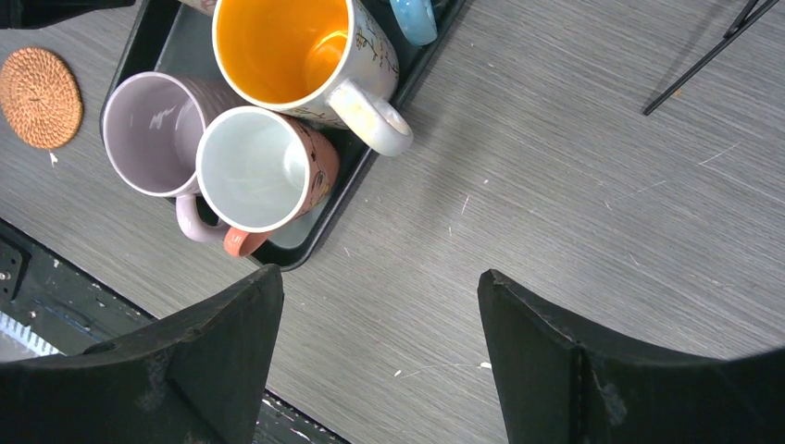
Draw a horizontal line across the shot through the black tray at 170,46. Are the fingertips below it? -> yes
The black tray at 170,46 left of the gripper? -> yes
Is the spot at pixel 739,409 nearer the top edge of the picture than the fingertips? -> no
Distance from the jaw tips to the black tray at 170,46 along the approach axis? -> 0.284 m
